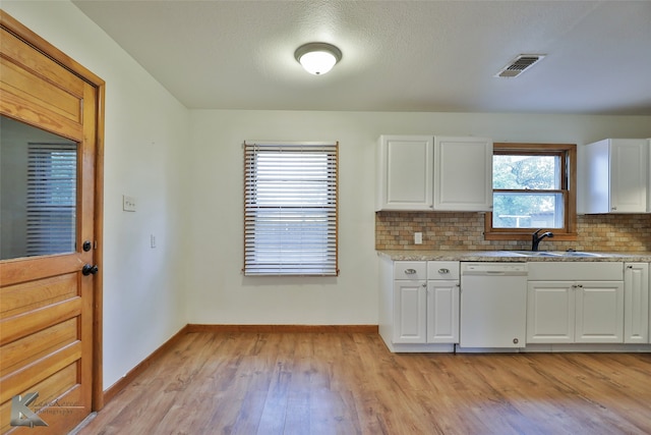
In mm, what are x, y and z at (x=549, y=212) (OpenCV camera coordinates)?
(2481, -56, 3336)

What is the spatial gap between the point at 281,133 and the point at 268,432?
2625 mm

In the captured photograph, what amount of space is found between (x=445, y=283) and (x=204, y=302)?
2430 mm

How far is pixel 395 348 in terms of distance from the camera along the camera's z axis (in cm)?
273

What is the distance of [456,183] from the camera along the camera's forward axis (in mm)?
2975

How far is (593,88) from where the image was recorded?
2.65 meters

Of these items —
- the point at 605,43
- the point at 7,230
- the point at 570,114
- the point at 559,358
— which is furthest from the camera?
the point at 570,114

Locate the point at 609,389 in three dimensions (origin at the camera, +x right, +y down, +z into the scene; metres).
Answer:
(2.03, 1.22, 2.15)

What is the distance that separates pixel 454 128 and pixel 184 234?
10.2 ft

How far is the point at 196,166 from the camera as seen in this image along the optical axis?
3.23 metres

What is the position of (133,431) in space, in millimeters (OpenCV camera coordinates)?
(-1076, 1199, 1692)

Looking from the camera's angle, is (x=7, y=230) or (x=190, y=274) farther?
(x=190, y=274)

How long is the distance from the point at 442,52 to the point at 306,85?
112cm

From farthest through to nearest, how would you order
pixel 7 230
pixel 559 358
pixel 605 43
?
pixel 559 358
pixel 605 43
pixel 7 230

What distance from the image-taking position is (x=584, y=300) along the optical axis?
2.69m

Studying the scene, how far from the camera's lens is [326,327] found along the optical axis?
322cm

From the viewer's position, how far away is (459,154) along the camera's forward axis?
2.97 metres

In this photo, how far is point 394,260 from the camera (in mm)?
2689

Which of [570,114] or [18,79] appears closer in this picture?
[18,79]

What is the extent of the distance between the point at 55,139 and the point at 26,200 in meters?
0.35

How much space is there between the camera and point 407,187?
2.96 meters

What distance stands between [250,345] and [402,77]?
276 centimetres

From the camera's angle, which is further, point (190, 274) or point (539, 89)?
point (190, 274)
